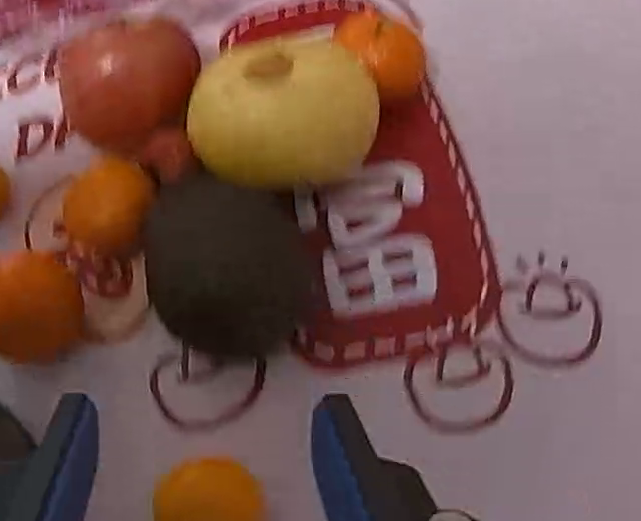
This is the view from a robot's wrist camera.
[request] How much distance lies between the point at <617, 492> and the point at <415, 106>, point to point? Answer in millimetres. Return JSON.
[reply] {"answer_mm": 187}
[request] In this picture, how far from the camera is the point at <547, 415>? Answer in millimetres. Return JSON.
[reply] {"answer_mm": 204}
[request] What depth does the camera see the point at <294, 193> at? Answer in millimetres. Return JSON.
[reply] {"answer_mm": 257}
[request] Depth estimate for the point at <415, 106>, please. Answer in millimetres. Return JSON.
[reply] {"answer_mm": 277}
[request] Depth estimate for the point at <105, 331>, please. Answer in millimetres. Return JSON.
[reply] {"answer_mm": 234}
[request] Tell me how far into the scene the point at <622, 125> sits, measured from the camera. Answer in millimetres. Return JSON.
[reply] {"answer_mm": 263}
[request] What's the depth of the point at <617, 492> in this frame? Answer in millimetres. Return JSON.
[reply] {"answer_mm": 188}
